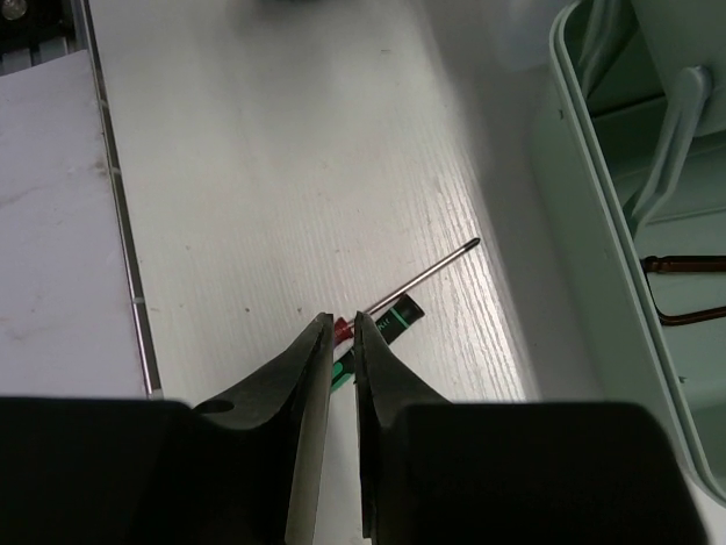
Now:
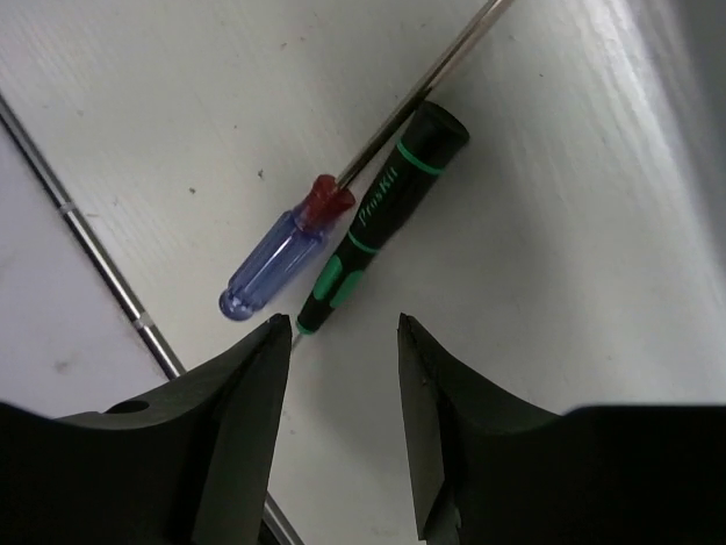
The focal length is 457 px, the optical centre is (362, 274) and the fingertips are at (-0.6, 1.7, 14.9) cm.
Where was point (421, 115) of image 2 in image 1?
[402, 299]
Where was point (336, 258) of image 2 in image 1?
[340, 364]
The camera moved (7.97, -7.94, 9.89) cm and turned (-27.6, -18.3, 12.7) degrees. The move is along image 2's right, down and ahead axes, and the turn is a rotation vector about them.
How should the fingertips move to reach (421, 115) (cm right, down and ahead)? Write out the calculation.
Same point in image 1: (402, 299)
Lens distortion: small
Corrected for the turn = (402, 299) rotated by (27.6, 18.3, -12.7) degrees = (551, 26)
Disparity in x = 551 - 421 = 130 px
Pixels from centre = 551 - 362 = 189 px
Depth = (focal length * move right - pixels from centre * move ahead) / disparity = (457 * 7.97 - 189 * 9.89) / 130 = (3642.29 - 1869.21) / 130 = 1773.08 / 130 = 13.6 cm
Right of the camera = (x - centre x) * depth / focal length = (421 - 362) * 13.6 / 457 = 1.8 cm
Down from the camera = (y - centre y) * depth / focal length = (115 - 274) * 13.6 / 457 = -4.7 cm
Offset = (right, down, depth) - fingertips = (1.8, -4.7, 13.6) - (-0.6, 1.7, 14.9) = (2.4, -6.4, -1.3) cm
Between the fingers? no
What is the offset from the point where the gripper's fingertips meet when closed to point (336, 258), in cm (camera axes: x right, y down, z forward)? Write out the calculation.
Same point in image 1: (340, 364)
Lens distortion: small
Corrected for the turn = (340, 364) rotated by (27.6, 18.3, -12.7) degrees = (488, 123)
Disparity in x = 488 - 336 = 152 px
Pixels from centre = 488 - 362 = 126 px
Depth = (focal length * move right - pixels from centre * move ahead) / disparity = (457 * 7.97 - 126 * 9.89) / 152 = (3642.29 - 1246.14) / 152 = 2396.15 / 152 = 15.8 cm
Right of the camera = (x - centre x) * depth / focal length = (336 - 362) * 15.8 / 457 = -0.9 cm
Down from the camera = (y - centre y) * depth / focal length = (258 - 274) * 15.8 / 457 = -0.6 cm
Offset = (right, down, depth) - fingertips = (-0.9, -0.6, 15.8) - (-0.6, 1.7, 14.9) = (-0.3, -2.3, 0.9) cm
Between the fingers? no
